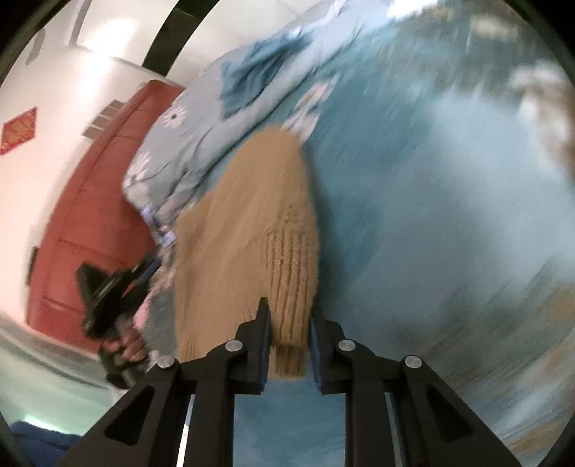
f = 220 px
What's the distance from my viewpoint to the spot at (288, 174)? ~177mm
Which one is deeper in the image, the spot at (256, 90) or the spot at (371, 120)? The spot at (256, 90)
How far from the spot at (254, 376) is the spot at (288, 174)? ~153mm
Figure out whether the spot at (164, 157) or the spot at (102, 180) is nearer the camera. The spot at (164, 157)
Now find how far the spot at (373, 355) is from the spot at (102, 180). ~1197mm
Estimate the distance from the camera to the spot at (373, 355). ~70mm
